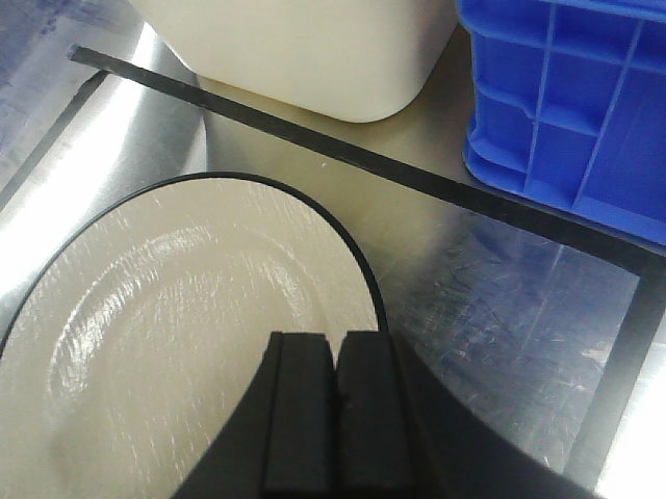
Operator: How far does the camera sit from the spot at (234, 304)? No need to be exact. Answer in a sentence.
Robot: The range from the camera to the spot at (234, 304) is 0.31 m.
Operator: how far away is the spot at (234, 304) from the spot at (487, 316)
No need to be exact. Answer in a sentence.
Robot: The estimated distance from the spot at (234, 304) to the spot at (487, 316) is 0.15 m.
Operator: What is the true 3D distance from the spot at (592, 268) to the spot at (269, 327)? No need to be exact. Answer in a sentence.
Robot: distance from the spot at (592, 268) to the spot at (269, 327) is roughly 0.19 m
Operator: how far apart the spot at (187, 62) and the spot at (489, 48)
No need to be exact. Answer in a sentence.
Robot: The vector from the spot at (187, 62) to the spot at (489, 48) has a length of 0.28 m.
